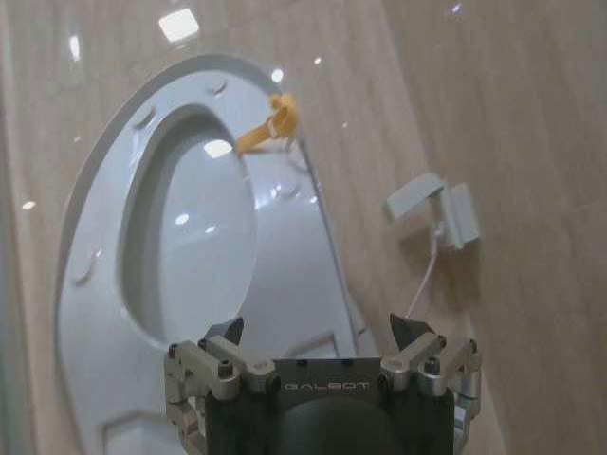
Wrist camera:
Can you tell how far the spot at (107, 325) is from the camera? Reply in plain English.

0.384 meters or so.

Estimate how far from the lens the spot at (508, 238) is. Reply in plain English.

The spot at (508, 238) sits about 0.487 meters away.

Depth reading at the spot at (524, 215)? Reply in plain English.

Approximately 0.440 meters.

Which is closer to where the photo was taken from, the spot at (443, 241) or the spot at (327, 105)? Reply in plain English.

The closer one is the spot at (443, 241).

